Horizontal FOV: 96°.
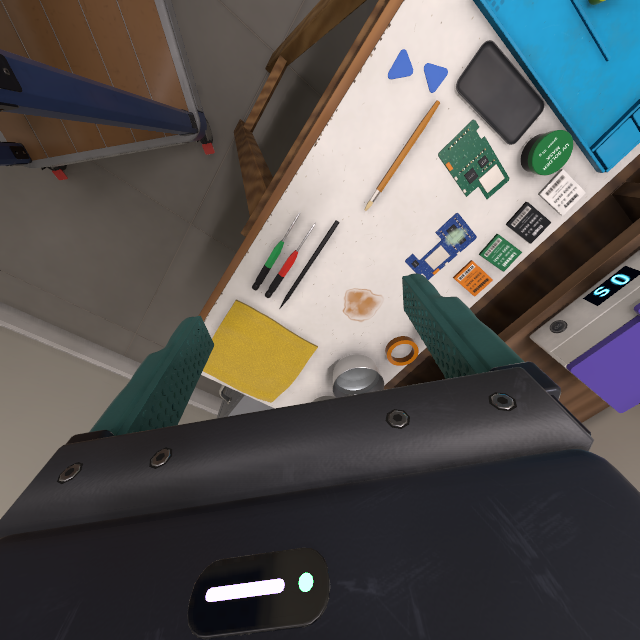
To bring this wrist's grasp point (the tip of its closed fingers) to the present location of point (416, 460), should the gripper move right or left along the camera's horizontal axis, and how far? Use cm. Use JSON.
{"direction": "right", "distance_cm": 2.6}

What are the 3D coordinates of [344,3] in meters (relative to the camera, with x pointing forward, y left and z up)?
(0.471, -0.040, 0.520)

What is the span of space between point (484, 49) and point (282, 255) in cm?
30.1

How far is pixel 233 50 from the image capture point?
2.769 feet

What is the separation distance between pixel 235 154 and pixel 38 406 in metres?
1.141

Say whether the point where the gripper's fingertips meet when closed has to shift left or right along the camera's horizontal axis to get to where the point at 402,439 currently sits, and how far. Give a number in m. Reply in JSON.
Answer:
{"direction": "right", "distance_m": 0.024}

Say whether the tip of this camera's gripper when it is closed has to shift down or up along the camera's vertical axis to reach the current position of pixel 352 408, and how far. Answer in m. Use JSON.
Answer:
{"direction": "down", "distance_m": 0.023}

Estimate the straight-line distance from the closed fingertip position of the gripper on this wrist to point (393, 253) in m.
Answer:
0.279

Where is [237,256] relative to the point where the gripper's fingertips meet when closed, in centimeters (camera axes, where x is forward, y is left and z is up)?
(23.3, 10.2, 8.1)

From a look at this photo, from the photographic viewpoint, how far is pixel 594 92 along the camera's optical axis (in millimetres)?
310

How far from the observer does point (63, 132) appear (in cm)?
79.3

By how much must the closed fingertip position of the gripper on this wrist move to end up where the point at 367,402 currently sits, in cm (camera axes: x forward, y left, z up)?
(-8.9, -1.9, -2.2)

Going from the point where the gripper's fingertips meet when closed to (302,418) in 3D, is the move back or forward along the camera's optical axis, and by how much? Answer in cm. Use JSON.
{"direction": "back", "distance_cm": 9.0}

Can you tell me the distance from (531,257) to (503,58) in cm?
23.9

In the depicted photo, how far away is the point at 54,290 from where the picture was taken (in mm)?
1193

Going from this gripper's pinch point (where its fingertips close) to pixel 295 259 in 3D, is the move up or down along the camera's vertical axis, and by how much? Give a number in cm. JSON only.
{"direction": "up", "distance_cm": 7.7}

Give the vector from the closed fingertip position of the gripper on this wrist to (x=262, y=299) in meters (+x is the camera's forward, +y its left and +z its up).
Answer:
(0.267, 0.075, 0.026)

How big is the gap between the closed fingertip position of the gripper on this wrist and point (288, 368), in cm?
34.4

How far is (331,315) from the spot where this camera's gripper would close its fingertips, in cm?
28.7

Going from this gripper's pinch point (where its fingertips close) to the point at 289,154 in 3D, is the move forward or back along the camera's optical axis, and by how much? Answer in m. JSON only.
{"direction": "forward", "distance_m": 0.197}
